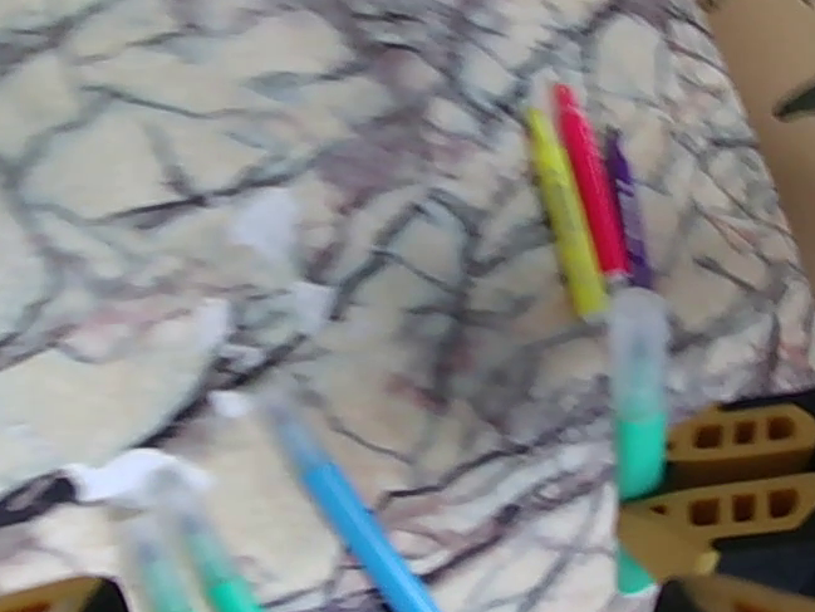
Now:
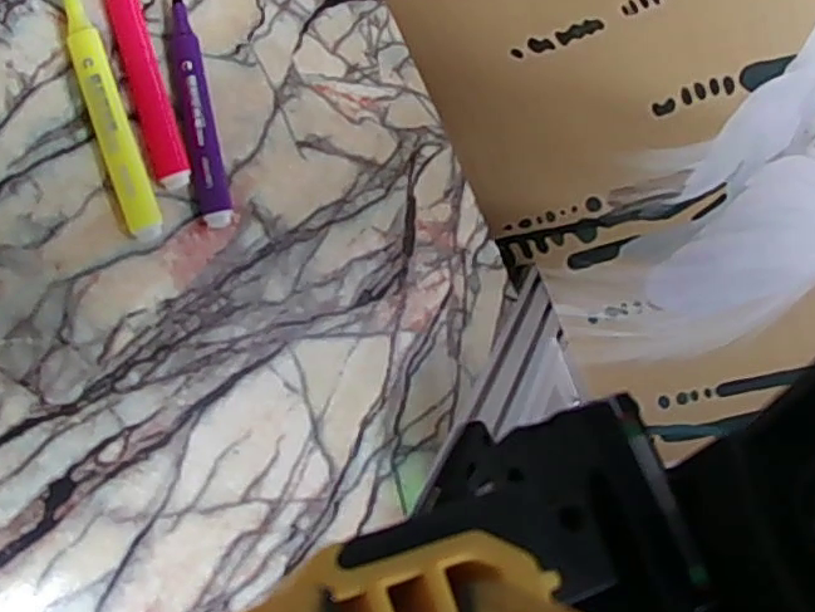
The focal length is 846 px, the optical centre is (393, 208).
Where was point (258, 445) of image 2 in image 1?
hidden
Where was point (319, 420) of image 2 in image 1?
hidden
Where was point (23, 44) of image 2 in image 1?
[501, 152]
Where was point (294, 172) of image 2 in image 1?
[693, 286]
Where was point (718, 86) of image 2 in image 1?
out of view
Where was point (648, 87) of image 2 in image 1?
out of view
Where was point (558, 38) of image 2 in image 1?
out of view
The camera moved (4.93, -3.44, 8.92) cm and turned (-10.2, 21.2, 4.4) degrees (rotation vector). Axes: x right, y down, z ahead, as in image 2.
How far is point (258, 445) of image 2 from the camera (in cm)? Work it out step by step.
In image 1: hidden, so can't triangulate
Depth ≈ 39.3 cm
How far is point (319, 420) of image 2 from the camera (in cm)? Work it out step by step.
In image 1: hidden, so can't triangulate
Depth ≈ 43.8 cm
